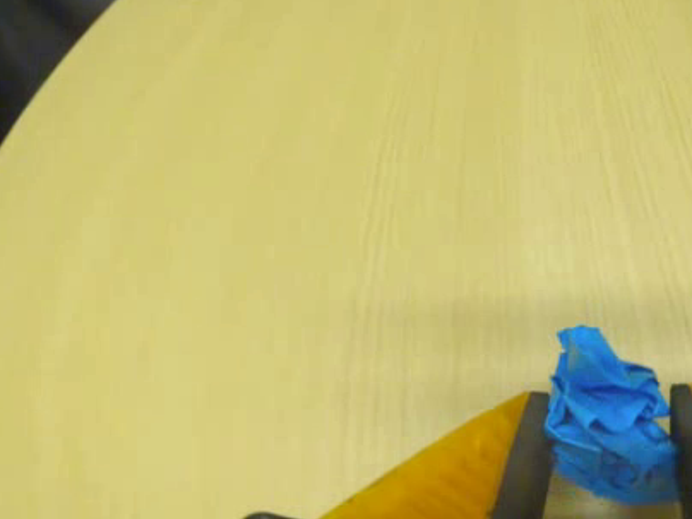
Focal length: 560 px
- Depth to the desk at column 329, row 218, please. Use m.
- 0.271 m
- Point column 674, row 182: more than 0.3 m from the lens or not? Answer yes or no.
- no
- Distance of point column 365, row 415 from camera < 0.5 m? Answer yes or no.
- yes
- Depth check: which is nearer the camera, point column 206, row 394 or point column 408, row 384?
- point column 408, row 384
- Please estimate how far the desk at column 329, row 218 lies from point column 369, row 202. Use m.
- 0.022 m
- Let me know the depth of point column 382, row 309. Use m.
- 0.234 m
